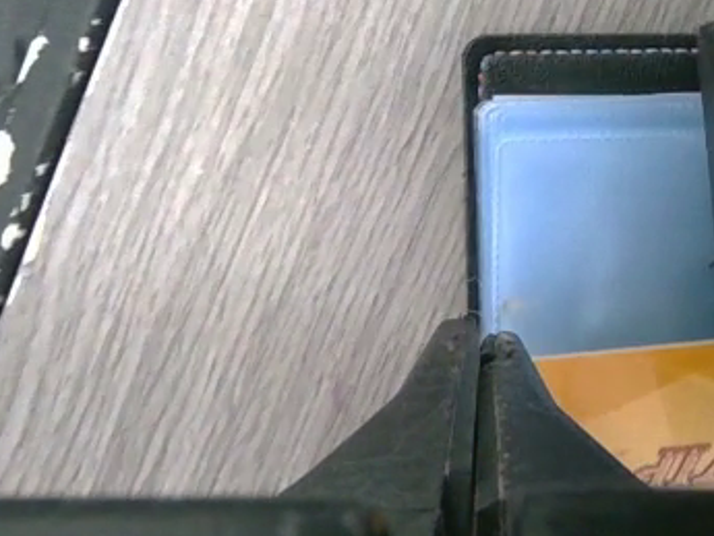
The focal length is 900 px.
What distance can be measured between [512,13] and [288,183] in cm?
5.6

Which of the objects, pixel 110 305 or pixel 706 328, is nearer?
pixel 706 328

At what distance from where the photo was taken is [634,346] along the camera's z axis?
0.172 m

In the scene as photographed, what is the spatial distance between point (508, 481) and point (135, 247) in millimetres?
123

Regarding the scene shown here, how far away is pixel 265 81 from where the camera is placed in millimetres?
180

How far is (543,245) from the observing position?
0.172 meters

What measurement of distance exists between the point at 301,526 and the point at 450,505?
0.045 meters

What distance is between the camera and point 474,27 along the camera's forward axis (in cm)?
17.5

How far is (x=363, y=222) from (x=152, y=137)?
4.5cm

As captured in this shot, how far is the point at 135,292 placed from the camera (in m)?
0.191

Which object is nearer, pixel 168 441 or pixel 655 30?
pixel 655 30

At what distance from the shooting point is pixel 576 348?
0.173m

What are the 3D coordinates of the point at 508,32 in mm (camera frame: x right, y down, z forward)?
(30, -47, 174)

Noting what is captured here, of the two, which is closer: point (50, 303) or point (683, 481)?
point (683, 481)

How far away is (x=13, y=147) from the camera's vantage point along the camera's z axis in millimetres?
187

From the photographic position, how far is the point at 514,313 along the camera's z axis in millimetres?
174

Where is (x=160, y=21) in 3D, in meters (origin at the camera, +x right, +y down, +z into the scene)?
(-0.037, -0.048, 0.180)

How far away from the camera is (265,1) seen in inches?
6.97

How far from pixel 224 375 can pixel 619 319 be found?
0.270 ft

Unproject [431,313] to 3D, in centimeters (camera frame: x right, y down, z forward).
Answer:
(1.6, 0.9, 18.7)

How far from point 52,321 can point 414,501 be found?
13.2cm
